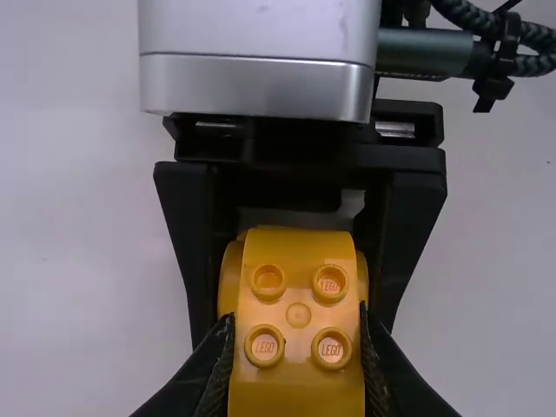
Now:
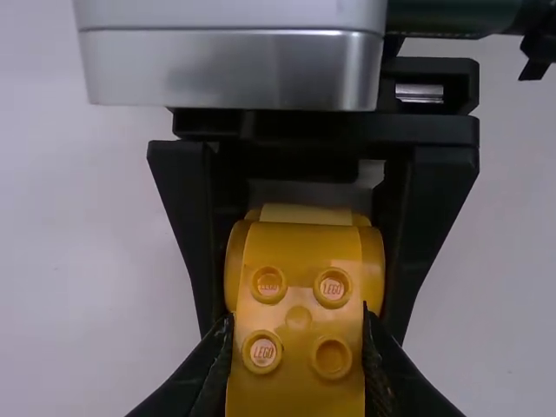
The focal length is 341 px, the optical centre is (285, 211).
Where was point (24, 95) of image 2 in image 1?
[38, 113]
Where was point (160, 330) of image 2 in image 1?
[152, 319]
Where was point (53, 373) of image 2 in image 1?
[44, 358]
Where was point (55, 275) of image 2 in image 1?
[53, 269]
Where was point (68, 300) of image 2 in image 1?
[64, 291]
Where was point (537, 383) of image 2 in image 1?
[492, 368]
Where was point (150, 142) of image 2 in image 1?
moved
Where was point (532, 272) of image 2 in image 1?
[487, 275]
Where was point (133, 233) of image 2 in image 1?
[131, 233]
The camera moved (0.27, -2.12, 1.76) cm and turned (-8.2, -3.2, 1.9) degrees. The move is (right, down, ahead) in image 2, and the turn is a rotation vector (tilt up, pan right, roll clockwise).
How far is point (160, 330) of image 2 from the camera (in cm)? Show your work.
Match in image 1: (152, 319)
Lens distortion: small
Corrected for the turn = (152, 319) rotated by (8.2, 3.2, -1.9) degrees = (180, 270)
Parallax in y = 270 - 330 = -60 px
Pixels from centre = 270 - 211 = 59 px
Depth = (focal length · move down - pixels from centre · move ahead) / parallax = (341 · (-2.12) - 59 · 1.76) / (-60) = (-722.92 - 103.84) / (-60) = -826.76 / (-60) = 13.8 cm
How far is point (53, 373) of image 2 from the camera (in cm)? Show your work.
Match in image 1: (44, 358)
Lens distortion: small
Corrected for the turn = (44, 358) rotated by (8.2, 3.2, -1.9) degrees = (86, 306)
Parallax in y = 306 - 373 = -67 px
Pixels from centre = 306 - 211 = 95 px
Depth = (focal length · move down - pixels from centre · move ahead) / parallax = (341 · (-2.12) - 95 · 1.76) / (-67) = (-722.92 - 167.2) / (-67) = -890.12 / (-67) = 13.3 cm
